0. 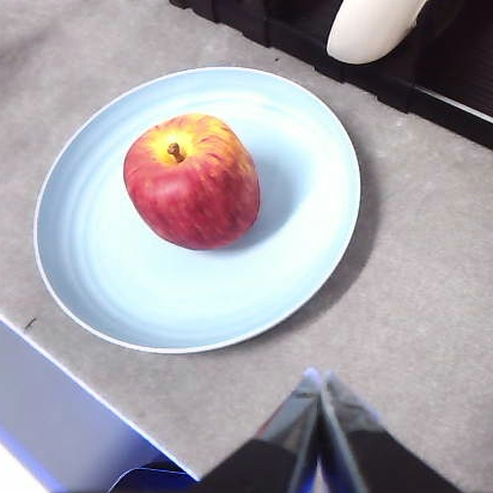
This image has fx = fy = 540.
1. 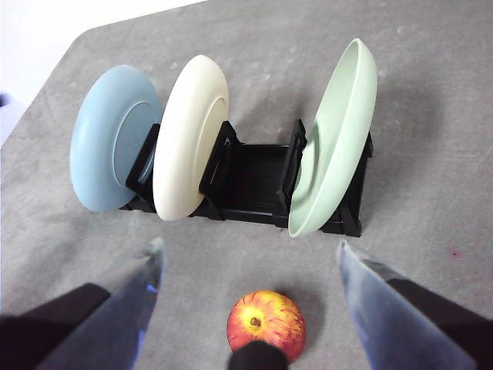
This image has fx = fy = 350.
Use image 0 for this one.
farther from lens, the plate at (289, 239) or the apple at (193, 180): the plate
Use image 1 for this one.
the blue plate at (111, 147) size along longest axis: 18.6 centimetres
